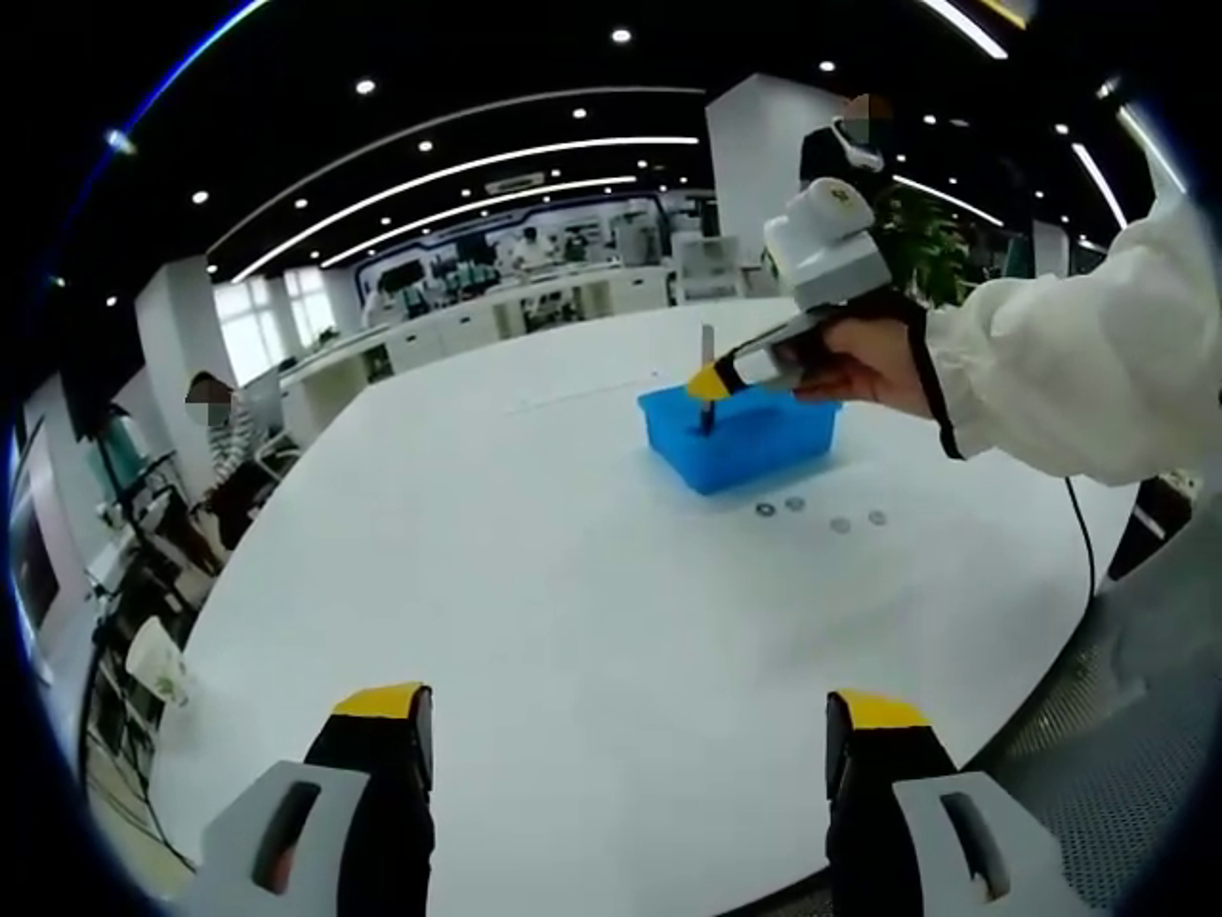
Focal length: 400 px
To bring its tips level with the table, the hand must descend 8.6 centimetres.
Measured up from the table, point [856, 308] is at 16.1 centimetres.
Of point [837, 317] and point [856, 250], point [837, 317] is lower.
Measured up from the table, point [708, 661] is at 0.0 centimetres.
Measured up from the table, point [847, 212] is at 21.9 centimetres.
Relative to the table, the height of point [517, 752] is 0.0 centimetres.
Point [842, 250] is 19.5 centimetres above the table.
